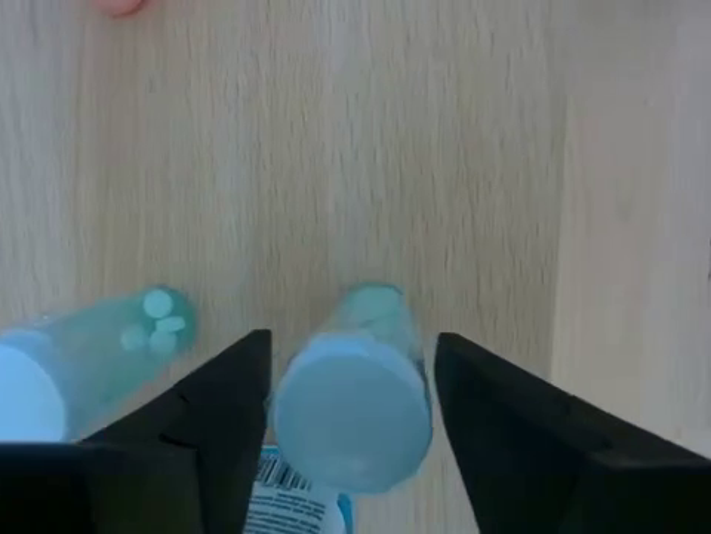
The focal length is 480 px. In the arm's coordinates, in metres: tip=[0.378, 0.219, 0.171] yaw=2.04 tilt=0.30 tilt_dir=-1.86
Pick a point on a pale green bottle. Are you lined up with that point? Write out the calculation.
Pale green bottle: at (351, 401)
Where the gripper would land: (357, 354)
Offset right in the picture ≈ 0.004 m
Offset up in the picture ≈ 0.003 m
Picture right, in the arm's axes = (cos(yaw), sin(yaw)) = (cos(2.04), sin(2.04)) = (-0.452, 0.892)
Picture up, in the arm's axes = (-sin(yaw), cos(yaw)) = (-0.892, -0.452)
Move = offset right × picture right + offset up × picture up = 0.004 × (-0.452, 0.892) + 0.003 × (-0.892, -0.452) = (-0.004, 0.002) m
Goal = tip + move = (0.378, 0.219) + (-0.004, 0.002) = (0.374, 0.221) m
Distance to move = √((-0.004)² + 0.002²) = 0.004 m
Lined up (within 0.02 m)? 0.004 < 0.02, so yes
